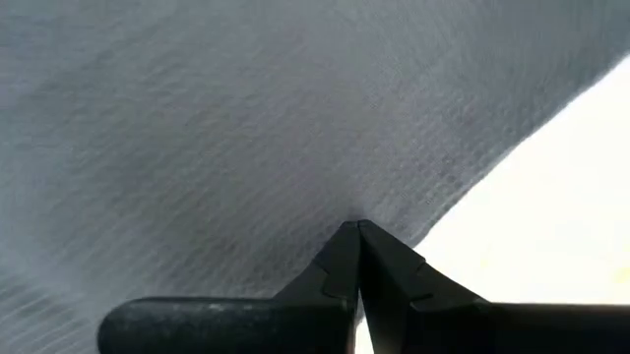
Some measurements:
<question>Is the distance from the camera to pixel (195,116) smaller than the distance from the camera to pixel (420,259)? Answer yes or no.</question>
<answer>no</answer>
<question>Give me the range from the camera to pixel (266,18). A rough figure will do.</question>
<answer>Somewhere near 103 mm.</answer>
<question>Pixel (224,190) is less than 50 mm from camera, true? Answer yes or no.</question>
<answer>no</answer>
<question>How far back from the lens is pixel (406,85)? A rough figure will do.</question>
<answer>Looks like 116 mm.</answer>
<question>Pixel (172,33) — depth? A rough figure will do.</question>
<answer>I'd say 97 mm.</answer>
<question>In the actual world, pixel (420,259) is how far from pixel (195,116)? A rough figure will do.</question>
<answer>I get 79 mm.</answer>
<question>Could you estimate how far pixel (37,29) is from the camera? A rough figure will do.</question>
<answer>It's about 86 mm away.</answer>
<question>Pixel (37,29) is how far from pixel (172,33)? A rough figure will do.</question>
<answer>Best guess: 34 mm.</answer>
